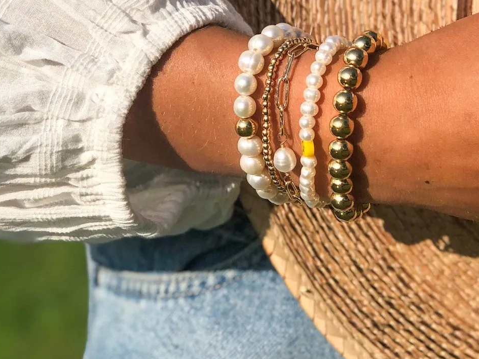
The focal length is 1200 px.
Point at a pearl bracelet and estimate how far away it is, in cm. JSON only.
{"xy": [250, 107], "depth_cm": 41.5}
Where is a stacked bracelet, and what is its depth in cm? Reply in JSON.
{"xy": [348, 125], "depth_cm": 40.4}
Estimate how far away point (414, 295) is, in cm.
47.9
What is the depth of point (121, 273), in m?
0.57
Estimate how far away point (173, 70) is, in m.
0.42
